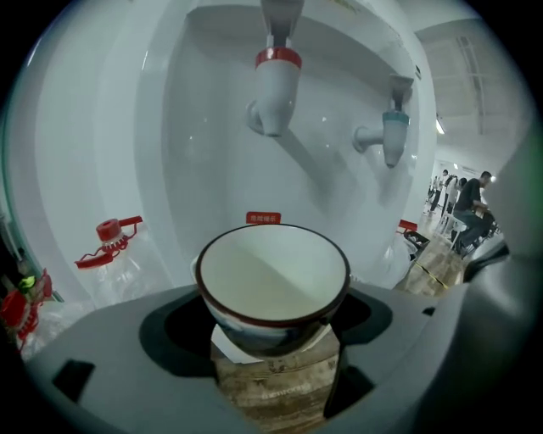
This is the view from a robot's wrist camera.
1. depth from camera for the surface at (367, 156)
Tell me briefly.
The surface at (367, 156) has a depth from the camera of 4.3 in.
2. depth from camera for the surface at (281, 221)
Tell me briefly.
The surface at (281, 221) has a depth from the camera of 4.6 in.
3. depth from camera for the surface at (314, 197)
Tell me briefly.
The surface at (314, 197) has a depth from the camera of 4.5 in.
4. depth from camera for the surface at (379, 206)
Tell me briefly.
The surface at (379, 206) has a depth from the camera of 5.4 in.
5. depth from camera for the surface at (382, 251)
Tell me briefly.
The surface at (382, 251) has a depth from the camera of 6.4 in.
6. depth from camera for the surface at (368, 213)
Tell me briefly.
The surface at (368, 213) has a depth from the camera of 5.5 in.
